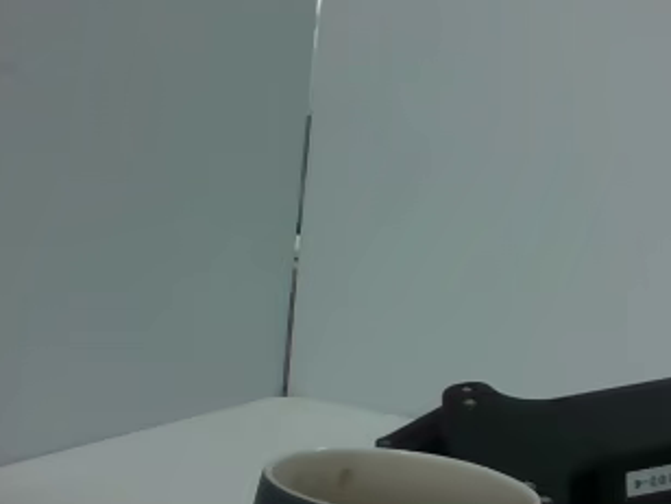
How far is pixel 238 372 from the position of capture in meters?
0.89

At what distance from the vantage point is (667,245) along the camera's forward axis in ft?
2.79

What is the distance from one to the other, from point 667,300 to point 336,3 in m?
0.30

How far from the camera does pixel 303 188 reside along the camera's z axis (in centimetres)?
94.4

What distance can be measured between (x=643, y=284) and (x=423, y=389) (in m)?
0.16

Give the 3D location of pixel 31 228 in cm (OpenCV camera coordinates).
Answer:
(-15.6, -1.2, 67.3)

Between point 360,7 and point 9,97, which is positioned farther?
point 360,7

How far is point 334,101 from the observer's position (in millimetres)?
934

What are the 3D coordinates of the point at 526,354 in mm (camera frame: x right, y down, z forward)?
(124, 68, 894)

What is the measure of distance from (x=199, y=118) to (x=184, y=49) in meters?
0.05

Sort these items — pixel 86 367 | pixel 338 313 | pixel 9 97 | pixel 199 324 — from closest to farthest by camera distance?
pixel 9 97, pixel 86 367, pixel 199 324, pixel 338 313

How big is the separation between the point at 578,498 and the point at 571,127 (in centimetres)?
46.9

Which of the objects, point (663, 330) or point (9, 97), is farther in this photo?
point (663, 330)

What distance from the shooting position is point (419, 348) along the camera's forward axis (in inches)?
36.34

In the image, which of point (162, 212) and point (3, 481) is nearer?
point (3, 481)

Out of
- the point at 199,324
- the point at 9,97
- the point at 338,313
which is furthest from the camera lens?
the point at 338,313

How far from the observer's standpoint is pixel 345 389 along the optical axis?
3.109 feet

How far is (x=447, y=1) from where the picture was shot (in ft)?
2.94

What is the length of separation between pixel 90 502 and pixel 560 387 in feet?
1.19

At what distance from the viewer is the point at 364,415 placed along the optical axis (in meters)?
0.92

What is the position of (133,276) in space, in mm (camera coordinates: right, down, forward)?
(-117, 14, 763)

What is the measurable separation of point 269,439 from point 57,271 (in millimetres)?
189

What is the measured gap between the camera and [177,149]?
0.79 m
